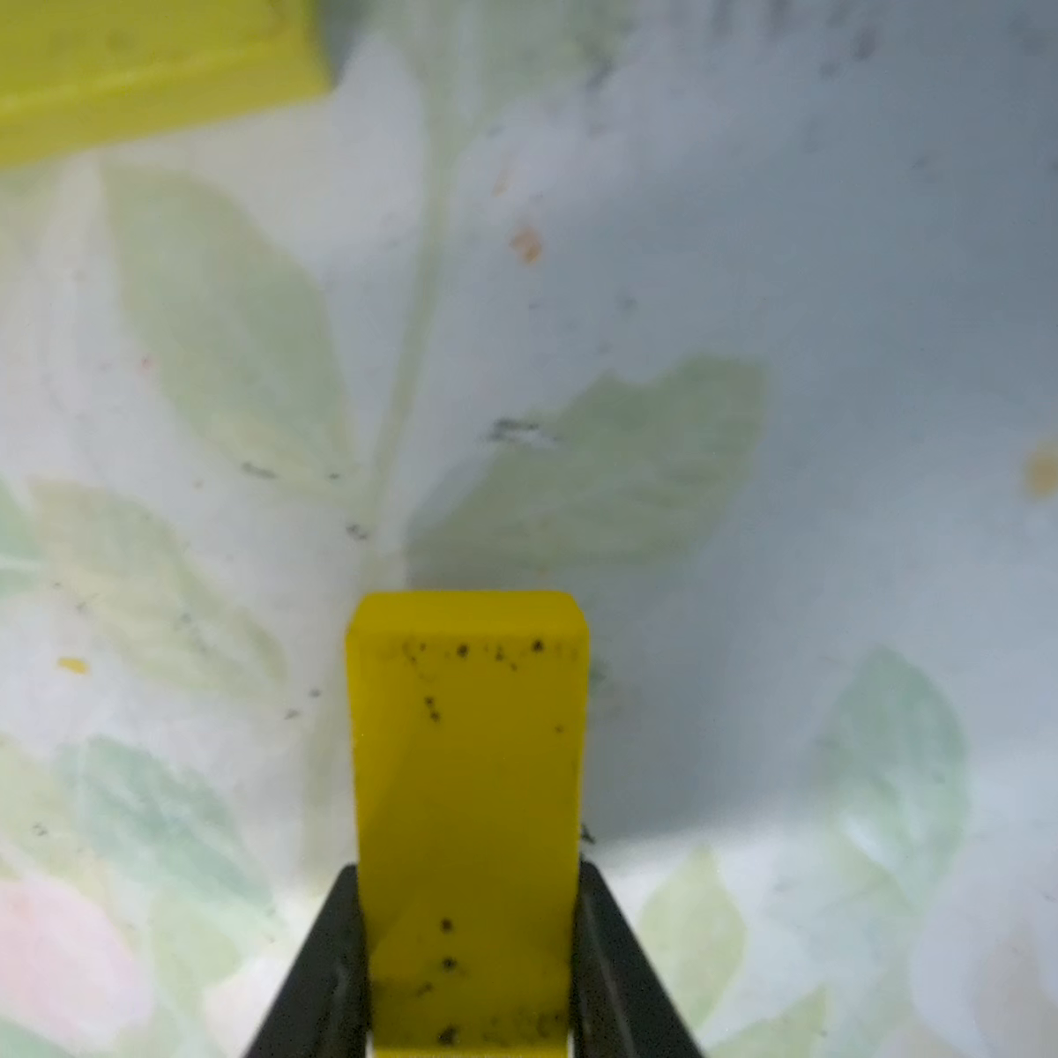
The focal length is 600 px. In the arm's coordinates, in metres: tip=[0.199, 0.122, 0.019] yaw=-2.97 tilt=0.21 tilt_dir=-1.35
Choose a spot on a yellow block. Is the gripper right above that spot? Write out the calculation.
Yellow block: pixel (464, 733)
Spot straight below the gripper: (451, 882)
Error right in the picture: about 0.002 m
Error up in the picture: about 0.032 m
Picture right, in the arm's axes = (cos(yaw), sin(yaw)) = (cos(-2.97), sin(-2.97)) = (-0.985, -0.171)
Picture up, in the arm's axes = (-sin(yaw), cos(yaw)) = (0.171, -0.985)
Move = error right * picture right + error up * picture up = 0.002 * (-0.985, -0.171) + 0.032 * (0.171, -0.985) = (0.004, -0.032) m
Goal = tip + move = (0.199, 0.122) + (0.004, -0.032) = (0.203, 0.090) m
Length of the move = sqrt(0.004^2 + (-0.032)^2) = 0.032 m
Lined up (within 0.02 m)? 0.032 >= 0.02, so no
